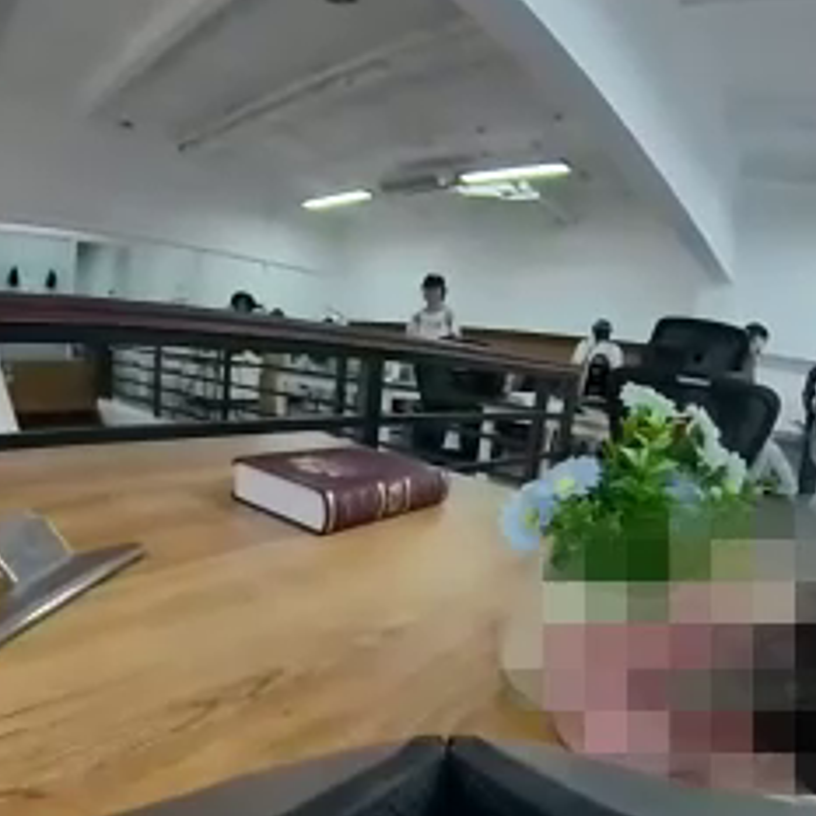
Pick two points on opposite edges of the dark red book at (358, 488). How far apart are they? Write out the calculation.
Physical span ≈ 24.9 cm
Edges: (236, 498), (446, 481)
Apparent span = √((446 − 236)² + (498 − 481)²) = 211 px
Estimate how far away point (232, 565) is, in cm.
41.2
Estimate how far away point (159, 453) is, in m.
0.736
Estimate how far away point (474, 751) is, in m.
0.099
